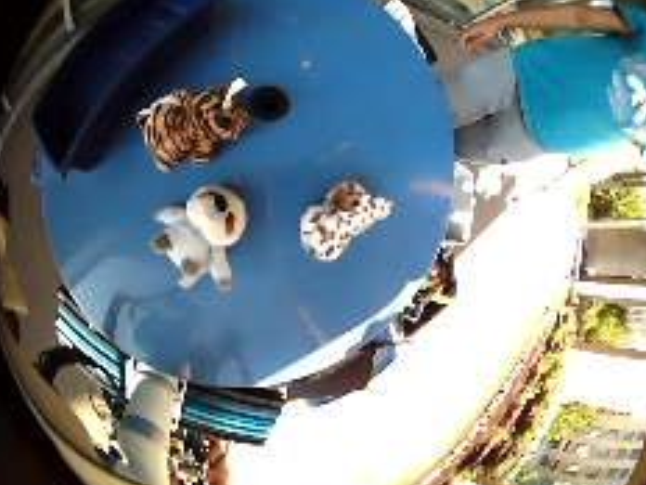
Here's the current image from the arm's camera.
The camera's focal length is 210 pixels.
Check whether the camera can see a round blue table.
yes
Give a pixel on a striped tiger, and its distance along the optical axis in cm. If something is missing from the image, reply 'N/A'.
(190, 124), 24 centimetres
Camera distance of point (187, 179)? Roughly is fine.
31 centimetres
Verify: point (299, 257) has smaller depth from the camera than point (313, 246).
no
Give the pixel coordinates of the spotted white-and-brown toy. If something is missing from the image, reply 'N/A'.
(343, 218)
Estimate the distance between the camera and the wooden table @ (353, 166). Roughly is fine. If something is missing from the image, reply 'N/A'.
N/A
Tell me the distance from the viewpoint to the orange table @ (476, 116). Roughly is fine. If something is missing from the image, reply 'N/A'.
N/A
